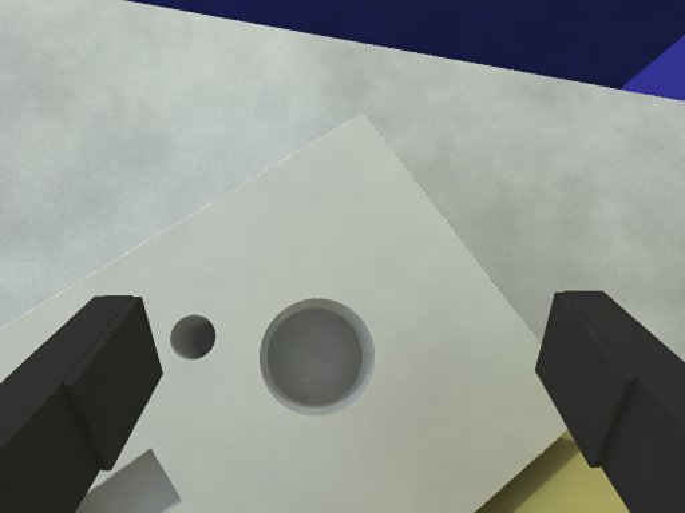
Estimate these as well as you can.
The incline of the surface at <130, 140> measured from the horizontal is 0 deg.
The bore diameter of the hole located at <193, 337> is 0.014m.
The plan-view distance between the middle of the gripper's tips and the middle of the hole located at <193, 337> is 0.045m.
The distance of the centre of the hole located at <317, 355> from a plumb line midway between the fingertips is 0.007m.
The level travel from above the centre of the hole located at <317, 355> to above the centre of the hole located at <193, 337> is 0.040m.
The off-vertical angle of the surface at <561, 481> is 0 deg.
